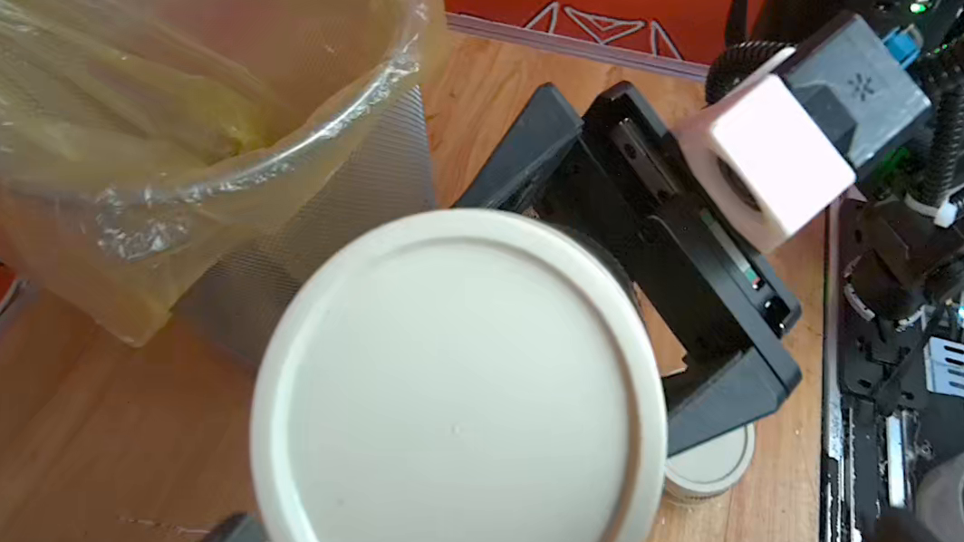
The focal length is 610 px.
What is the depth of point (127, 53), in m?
0.430
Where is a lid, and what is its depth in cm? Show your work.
Location: (457, 425)
Edges: (251, 437), (665, 437)
Apparent size = 665 - 251 = 414 px
True size ≈ 8.0 cm
Depth = focal length · true size / apparent size = 610 · 8.0 / 414 = 11.8 cm
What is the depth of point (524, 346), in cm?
11.8
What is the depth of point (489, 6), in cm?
86.3
